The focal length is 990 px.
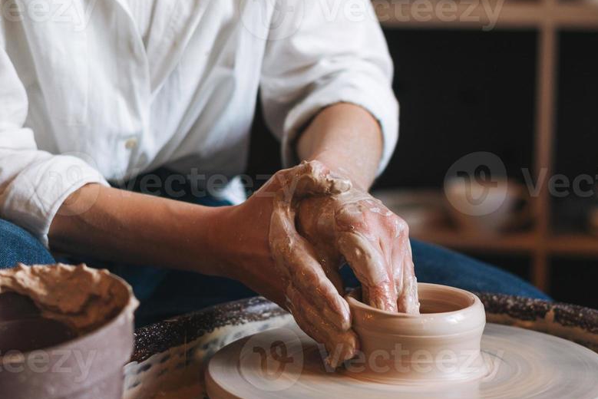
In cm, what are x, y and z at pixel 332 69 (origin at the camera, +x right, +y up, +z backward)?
(4, 17, -131)

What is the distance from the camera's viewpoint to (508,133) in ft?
7.47

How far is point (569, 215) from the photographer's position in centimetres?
215

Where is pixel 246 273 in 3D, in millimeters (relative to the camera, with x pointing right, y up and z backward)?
(-50, -70, -938)

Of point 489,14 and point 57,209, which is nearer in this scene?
point 57,209

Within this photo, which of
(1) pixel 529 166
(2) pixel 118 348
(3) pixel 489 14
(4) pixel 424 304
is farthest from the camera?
(1) pixel 529 166

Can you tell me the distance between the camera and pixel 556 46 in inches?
87.6

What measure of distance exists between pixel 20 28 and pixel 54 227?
260 mm

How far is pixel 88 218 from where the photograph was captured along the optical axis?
1.04 meters

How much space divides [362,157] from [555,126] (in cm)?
116

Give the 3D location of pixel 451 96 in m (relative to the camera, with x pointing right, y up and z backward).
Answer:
(0.35, 0.24, -2.27)

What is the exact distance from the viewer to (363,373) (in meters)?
0.81

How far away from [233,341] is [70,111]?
1.39ft

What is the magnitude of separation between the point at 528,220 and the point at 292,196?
1.25 meters

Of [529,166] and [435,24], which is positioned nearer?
[435,24]

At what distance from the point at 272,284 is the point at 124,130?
0.39 metres

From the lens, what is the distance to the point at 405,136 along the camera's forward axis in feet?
7.56

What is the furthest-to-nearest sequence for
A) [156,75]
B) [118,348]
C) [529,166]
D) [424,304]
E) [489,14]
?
[529,166], [489,14], [156,75], [424,304], [118,348]

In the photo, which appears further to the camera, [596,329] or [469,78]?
[469,78]

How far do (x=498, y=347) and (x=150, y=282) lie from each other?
0.46m

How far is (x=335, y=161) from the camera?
114 cm

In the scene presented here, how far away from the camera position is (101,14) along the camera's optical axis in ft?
3.88

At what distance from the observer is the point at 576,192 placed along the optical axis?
2258 millimetres
